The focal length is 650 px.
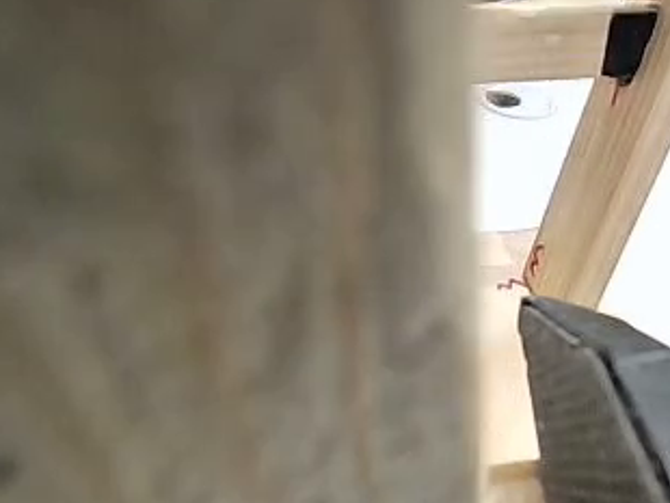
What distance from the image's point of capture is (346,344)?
1.76 inches

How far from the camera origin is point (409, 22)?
0.116 feet

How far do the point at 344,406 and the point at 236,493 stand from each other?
1.1 cm

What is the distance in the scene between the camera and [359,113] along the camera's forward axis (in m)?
0.038

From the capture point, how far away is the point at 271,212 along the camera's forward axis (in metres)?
0.039

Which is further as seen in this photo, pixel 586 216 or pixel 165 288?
pixel 586 216

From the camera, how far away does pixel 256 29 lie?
0.034 meters

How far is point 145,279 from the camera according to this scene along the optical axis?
3.9 centimetres

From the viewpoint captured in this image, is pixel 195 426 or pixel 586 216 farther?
pixel 586 216

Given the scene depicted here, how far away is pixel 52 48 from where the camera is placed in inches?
1.30

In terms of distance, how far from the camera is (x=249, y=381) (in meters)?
0.044

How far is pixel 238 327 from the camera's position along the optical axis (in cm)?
4.2

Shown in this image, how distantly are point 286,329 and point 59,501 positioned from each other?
0.068 feet

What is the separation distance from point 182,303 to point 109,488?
17 millimetres

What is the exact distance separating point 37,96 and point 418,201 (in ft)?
0.069

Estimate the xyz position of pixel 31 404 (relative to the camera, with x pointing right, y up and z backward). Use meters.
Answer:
(-0.019, -0.010, -0.042)

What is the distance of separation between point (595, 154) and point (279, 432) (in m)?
0.200

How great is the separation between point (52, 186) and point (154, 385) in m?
0.014

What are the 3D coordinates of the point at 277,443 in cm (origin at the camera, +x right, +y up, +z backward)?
(-0.4, -1.4, -4.8)

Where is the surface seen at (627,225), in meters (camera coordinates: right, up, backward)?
(0.100, 0.009, -0.218)
